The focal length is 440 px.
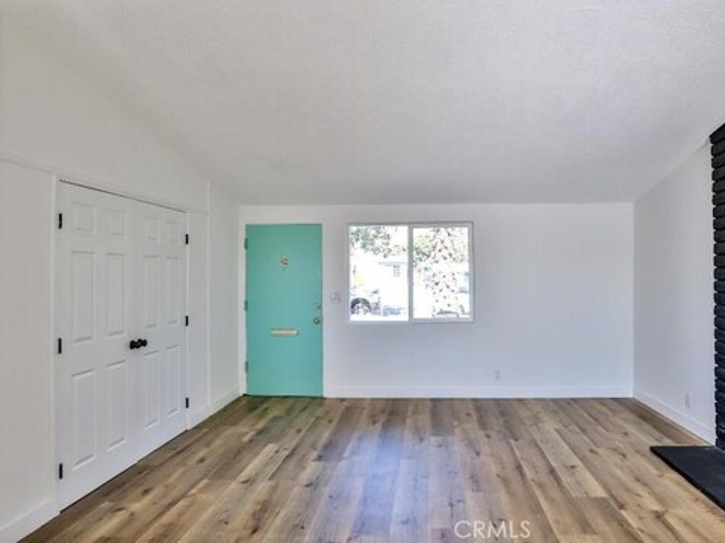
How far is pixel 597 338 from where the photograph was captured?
15.0ft

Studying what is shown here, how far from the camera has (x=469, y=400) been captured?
4677mm

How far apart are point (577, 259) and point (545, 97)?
7.80 ft

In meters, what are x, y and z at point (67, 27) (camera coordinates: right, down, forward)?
(-1.59, -1.33, 2.59)

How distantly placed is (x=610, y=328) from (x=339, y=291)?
3.04 m

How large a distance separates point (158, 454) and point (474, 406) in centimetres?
288

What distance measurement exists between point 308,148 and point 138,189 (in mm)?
1305

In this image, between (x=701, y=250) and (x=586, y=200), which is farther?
(x=586, y=200)

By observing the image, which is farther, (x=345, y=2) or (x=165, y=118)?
(x=165, y=118)

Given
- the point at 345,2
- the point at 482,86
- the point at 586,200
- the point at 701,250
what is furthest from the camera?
the point at 586,200

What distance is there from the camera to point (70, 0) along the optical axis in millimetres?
2407

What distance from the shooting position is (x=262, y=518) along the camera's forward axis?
2571 millimetres

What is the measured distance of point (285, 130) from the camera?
3.49 m

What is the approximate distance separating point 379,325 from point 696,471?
3095 millimetres

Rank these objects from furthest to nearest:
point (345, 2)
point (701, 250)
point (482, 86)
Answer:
1. point (701, 250)
2. point (482, 86)
3. point (345, 2)

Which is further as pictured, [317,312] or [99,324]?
[317,312]

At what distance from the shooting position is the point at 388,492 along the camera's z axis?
9.12 ft

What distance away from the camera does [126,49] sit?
107 inches

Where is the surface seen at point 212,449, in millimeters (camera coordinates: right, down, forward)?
(-1166, 1416, 3618)

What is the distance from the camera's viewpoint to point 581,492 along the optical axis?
2.62 m

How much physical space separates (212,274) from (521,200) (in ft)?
10.8

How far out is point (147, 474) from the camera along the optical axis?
127 inches

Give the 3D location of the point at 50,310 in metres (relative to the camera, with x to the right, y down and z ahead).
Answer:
(-1.78, 0.23, 2.74)
